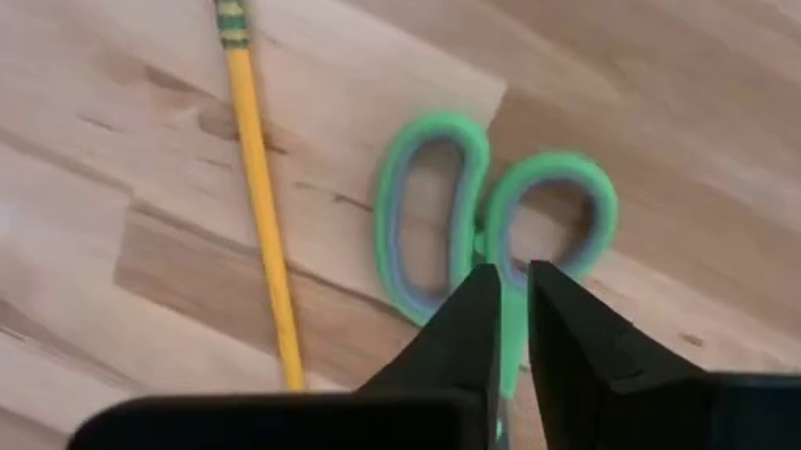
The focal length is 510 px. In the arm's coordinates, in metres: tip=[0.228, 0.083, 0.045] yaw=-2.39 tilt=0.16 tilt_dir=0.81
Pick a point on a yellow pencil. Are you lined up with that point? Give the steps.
Yellow pencil: at (257, 179)
Going straight down, the gripper lands at: (522, 193)
Error right in the picture ≈ -0.085 m
Error up in the picture ≈ 0.001 m
Picture right, in the arm's axes = (cos(yaw), sin(yaw)) = (cos(-2.39), sin(-2.39)) = (-0.731, -0.683)
Picture up, in the arm's axes = (-sin(yaw), cos(yaw)) = (0.683, -0.731)
Move = error right * picture right + error up * picture up = -0.085 * (-0.731, -0.683) + 0.001 * (0.683, -0.731) = (0.063, 0.057) m
Target = tip + move = (0.228, 0.083) + (0.063, 0.057) = (0.291, 0.140) m
Distance to move = sqrt(0.063^2 + 0.057^2) = 0.085 m
Lined up (within 0.02 m)? 0.085 >= 0.02, so no
